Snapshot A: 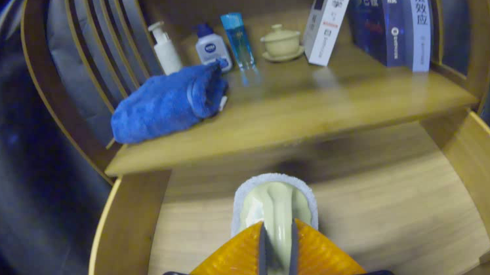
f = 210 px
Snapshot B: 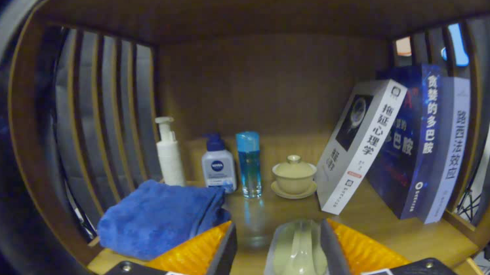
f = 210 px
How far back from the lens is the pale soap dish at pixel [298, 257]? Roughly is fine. 17 centimeters
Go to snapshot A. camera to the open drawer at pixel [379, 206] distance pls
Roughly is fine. 22 centimeters
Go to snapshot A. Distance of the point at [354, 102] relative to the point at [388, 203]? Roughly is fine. 16 centimeters
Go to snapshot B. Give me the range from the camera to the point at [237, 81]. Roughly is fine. 43 centimeters
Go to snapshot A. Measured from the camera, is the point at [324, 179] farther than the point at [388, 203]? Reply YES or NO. YES
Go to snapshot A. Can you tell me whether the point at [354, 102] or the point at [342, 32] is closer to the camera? the point at [354, 102]
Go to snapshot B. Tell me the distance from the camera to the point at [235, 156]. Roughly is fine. 45 centimeters
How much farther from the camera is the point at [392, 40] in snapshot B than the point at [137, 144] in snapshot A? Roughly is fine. 5 centimeters
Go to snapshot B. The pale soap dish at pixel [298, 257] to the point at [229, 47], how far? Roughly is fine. 44 centimeters
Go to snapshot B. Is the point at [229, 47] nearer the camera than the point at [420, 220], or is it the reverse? the point at [420, 220]
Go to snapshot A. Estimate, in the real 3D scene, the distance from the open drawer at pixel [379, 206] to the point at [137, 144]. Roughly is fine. 35 centimeters
